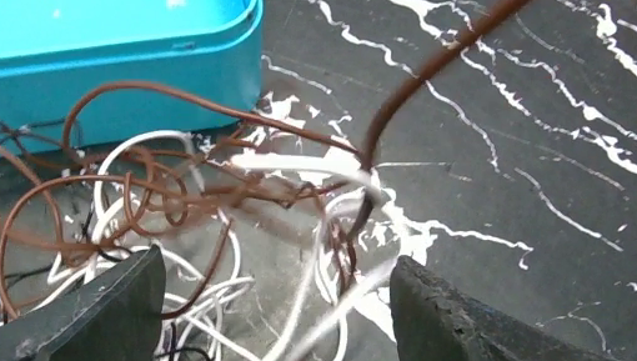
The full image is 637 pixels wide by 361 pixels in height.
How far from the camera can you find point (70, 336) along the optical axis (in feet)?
0.276

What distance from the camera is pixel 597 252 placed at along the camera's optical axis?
0.759ft

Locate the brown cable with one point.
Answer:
(486,24)

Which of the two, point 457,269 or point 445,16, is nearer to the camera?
point 457,269

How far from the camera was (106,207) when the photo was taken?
8.49 inches

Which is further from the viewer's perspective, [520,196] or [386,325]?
[520,196]

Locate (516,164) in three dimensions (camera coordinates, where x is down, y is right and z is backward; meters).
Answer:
(-0.007, 0.087, -0.246)

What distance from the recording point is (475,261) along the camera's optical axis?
8.80 inches

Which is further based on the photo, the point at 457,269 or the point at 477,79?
the point at 477,79

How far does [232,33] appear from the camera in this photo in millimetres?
192

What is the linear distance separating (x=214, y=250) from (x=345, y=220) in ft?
0.181

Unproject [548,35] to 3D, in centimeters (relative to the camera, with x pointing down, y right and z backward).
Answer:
(-7.2, 11.5, -28.1)

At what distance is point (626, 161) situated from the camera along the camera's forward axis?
253 mm

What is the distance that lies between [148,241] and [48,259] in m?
0.039

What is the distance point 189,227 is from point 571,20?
220 millimetres

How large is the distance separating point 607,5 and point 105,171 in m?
0.266

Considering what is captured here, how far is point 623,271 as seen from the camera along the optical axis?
229 mm

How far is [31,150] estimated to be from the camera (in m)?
0.220
